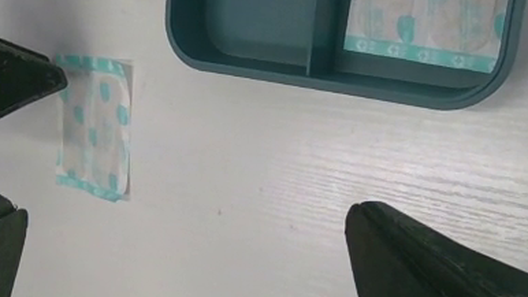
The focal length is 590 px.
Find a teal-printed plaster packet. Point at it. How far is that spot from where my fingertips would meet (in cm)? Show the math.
Where the fingertips would meet: at (183, 208), depth ≈ 14.9 cm
Teal-printed plaster packet: at (95, 96), depth ≈ 37.0 cm
Ahead = object depth − fingertip depth = 37.0 − 14.9 = 22.1 cm
Right of the fingertips ≈ -5.9 cm
Down from the fingertips ≈ -4.3 cm
Distance = √(ahead² + right² + down²) = √(22.1² + (-5.9)² + (-4.3)²) = 23.3 cm
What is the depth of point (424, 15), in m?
0.24
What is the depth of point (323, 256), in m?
0.29
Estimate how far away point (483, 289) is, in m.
0.09
